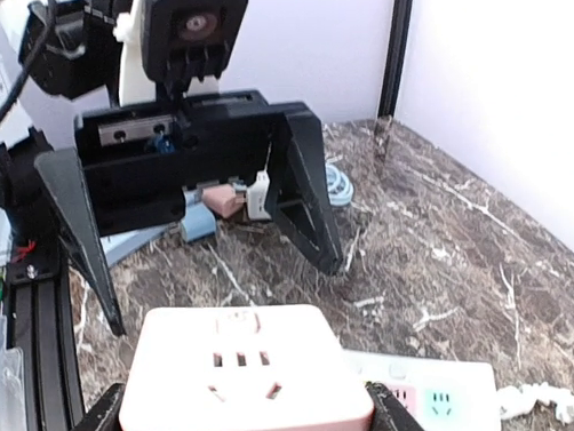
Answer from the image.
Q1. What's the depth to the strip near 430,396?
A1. 309 mm or so.

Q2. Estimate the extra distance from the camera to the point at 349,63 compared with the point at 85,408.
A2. My estimate is 521 mm.

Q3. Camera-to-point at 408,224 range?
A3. Its depth is about 554 mm.

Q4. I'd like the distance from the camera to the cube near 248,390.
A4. About 88 mm from the camera.

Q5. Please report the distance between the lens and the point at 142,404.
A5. 77 mm from the camera.

